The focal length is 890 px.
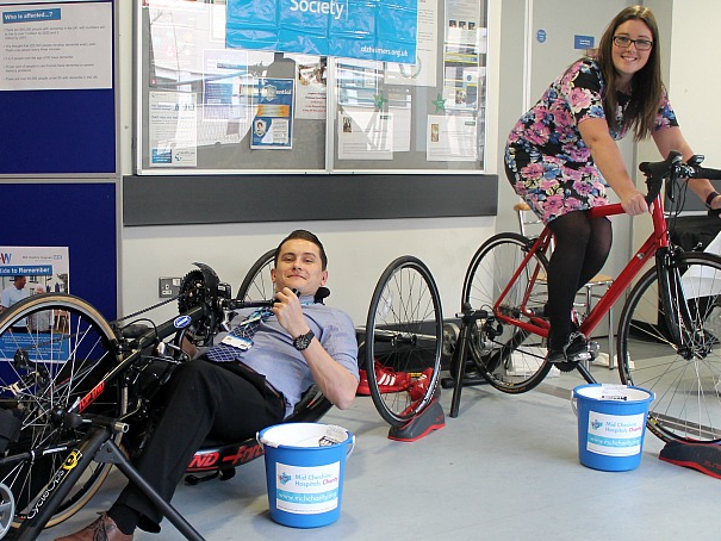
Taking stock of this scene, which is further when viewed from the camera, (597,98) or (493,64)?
(493,64)

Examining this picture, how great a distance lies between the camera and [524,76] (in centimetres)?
493

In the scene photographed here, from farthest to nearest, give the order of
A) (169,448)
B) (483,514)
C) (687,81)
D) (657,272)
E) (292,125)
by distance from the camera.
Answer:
(687,81) → (292,125) → (657,272) → (483,514) → (169,448)

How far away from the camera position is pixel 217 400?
2.34 metres

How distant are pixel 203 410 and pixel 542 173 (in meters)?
1.77

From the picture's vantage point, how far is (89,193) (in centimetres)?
334

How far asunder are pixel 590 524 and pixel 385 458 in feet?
2.67

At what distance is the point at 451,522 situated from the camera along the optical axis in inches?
99.8

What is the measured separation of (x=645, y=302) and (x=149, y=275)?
2.14 metres

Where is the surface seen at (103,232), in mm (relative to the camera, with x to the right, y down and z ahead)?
(-958, -140, 3331)

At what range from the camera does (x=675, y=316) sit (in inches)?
121

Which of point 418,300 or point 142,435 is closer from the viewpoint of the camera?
point 142,435

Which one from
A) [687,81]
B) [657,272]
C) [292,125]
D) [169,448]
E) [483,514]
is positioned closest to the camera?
[169,448]

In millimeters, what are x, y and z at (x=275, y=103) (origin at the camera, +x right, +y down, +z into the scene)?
(-365, -722, 3855)

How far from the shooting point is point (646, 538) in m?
2.45

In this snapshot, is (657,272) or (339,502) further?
(657,272)

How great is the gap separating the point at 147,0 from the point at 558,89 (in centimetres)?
163

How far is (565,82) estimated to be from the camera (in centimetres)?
327

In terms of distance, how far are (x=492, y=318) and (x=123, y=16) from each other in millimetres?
1944

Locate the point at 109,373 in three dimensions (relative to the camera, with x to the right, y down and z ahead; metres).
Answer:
(-0.65, 0.26, 2.30)

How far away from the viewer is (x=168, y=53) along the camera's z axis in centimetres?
358

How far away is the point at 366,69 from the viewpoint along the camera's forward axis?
4051mm

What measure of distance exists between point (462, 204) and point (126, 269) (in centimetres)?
165
